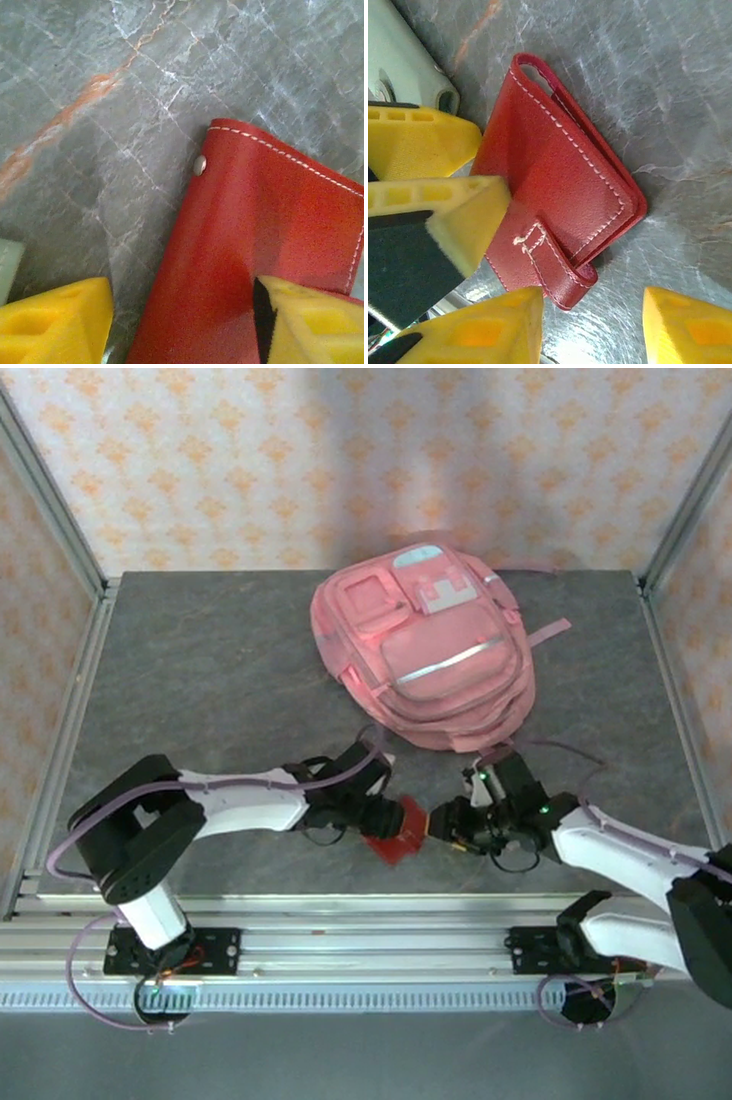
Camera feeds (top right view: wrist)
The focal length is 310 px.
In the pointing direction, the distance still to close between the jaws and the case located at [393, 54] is 13 centimeters.
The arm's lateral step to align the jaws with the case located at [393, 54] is 12 centimeters to the left.
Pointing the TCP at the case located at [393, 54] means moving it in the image up.
